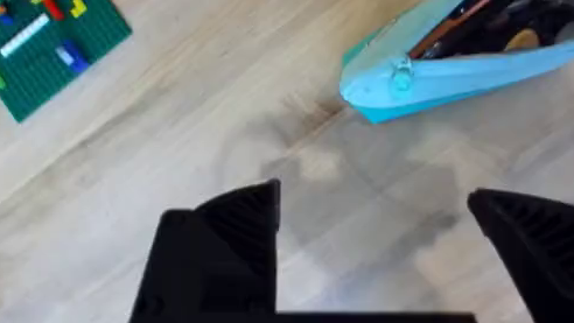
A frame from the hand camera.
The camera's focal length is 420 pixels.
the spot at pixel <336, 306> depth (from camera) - 43.2 centimetres
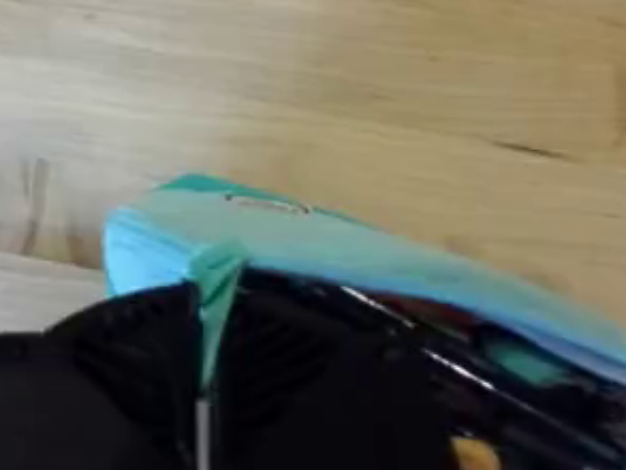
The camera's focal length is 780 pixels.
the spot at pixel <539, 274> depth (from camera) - 35.5 centimetres
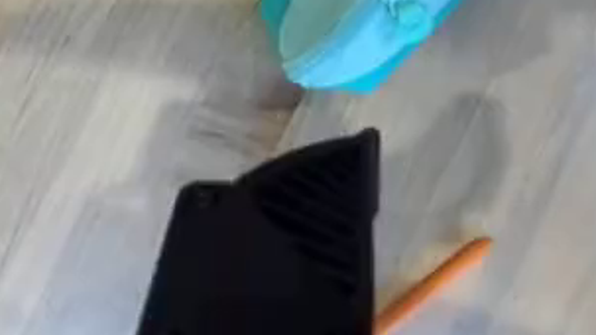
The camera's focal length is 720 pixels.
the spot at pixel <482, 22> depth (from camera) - 39.6 centimetres
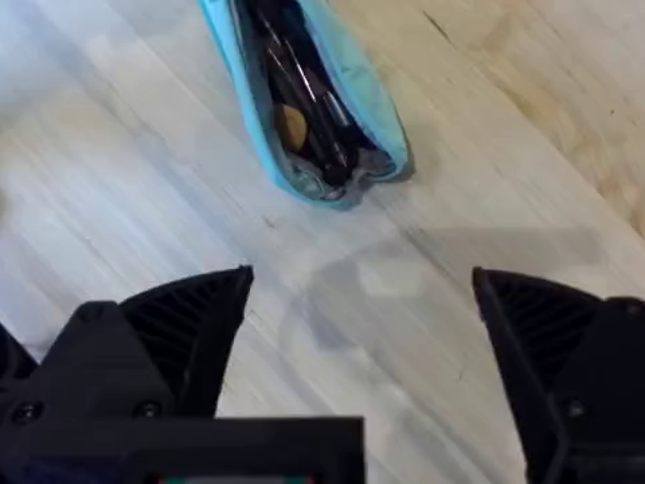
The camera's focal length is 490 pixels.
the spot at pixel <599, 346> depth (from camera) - 11.6 centimetres
